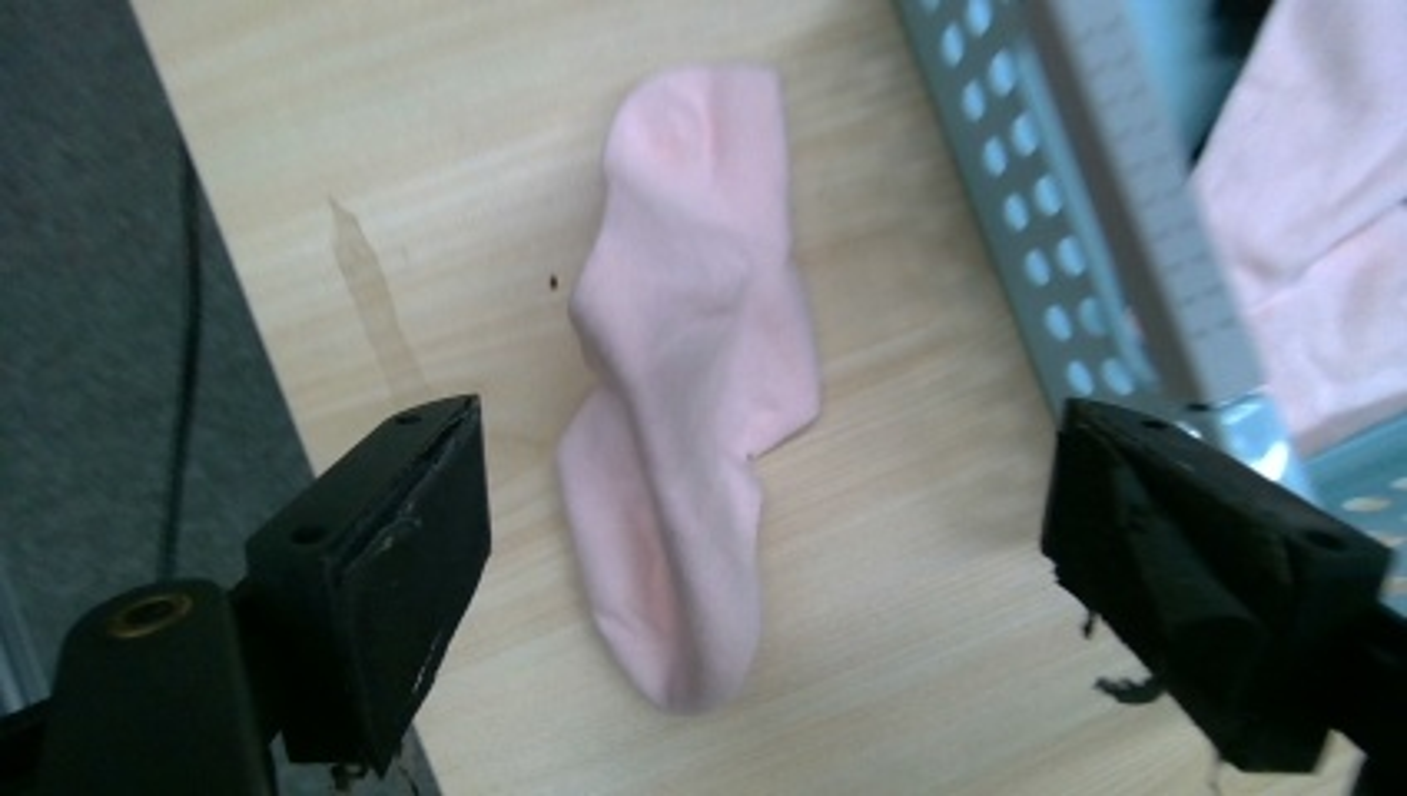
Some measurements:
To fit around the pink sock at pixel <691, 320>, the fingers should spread 6 cm.
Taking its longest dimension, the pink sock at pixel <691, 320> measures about 17 cm.
